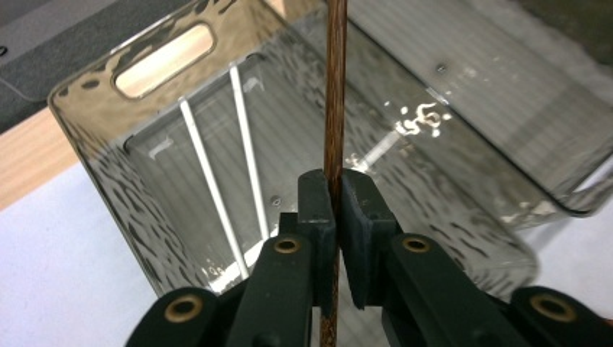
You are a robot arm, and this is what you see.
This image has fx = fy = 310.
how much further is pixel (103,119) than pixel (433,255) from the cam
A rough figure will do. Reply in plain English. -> Approximately 177 mm.
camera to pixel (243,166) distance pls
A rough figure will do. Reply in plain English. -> Approximately 255 mm.
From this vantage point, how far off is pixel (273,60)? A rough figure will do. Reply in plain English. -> I'd estimate 276 mm.
